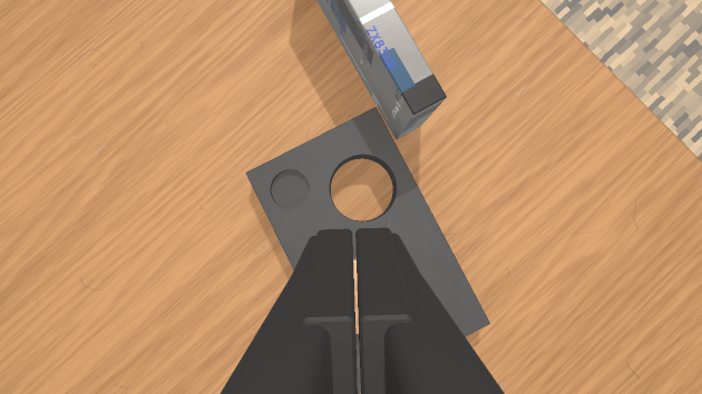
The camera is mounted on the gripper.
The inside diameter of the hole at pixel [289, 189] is 26 millimetres.
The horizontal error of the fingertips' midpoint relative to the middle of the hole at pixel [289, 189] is 49 millimetres.
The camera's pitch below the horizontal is 88°.
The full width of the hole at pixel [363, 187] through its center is 45 millimetres.
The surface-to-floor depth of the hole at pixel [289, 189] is 5 millimetres.
